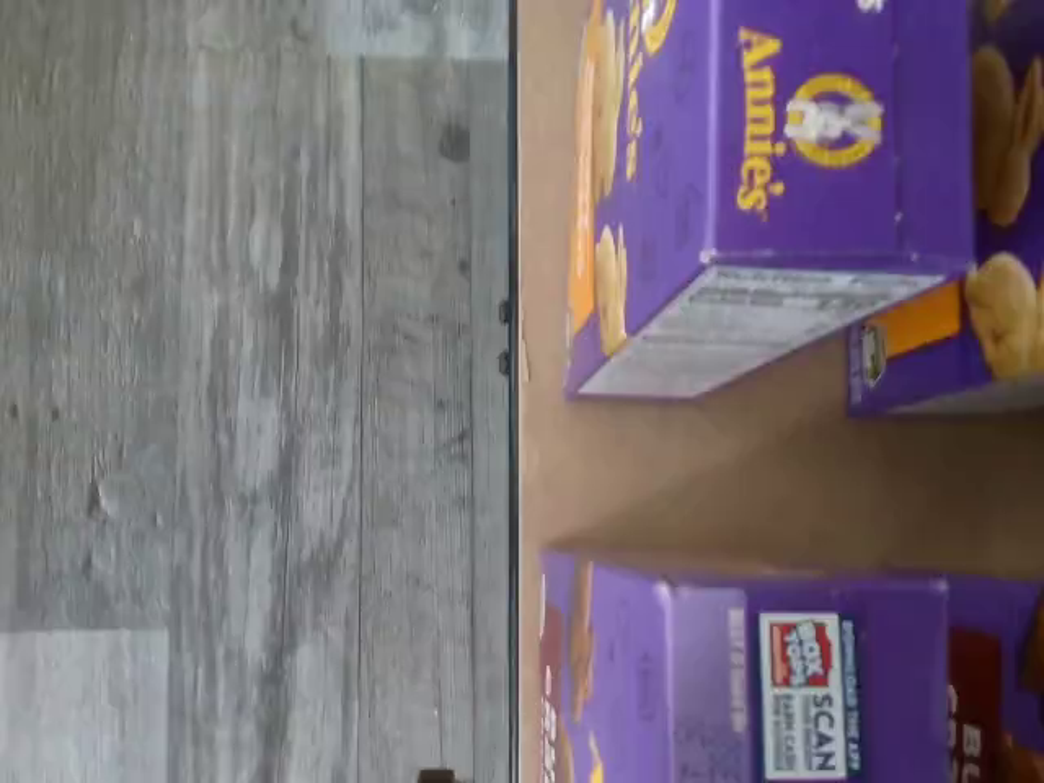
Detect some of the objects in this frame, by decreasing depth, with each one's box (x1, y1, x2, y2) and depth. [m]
purple cracker box: [848, 0, 1044, 414]; 0.278 m
purple cracker box: [538, 553, 951, 783]; 0.168 m
purple cracker box: [566, 0, 974, 398]; 0.164 m

